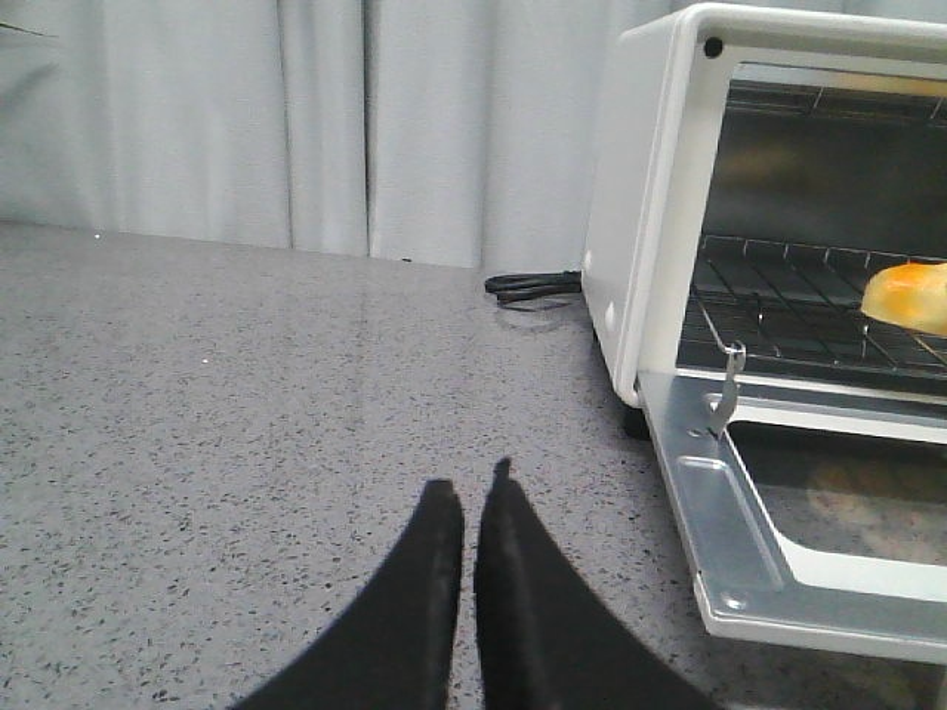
Projected onto the approach axis, the distance from the fingertips to the bread comes to 0.20 metres.
To reach the bread, the hand has to go right.
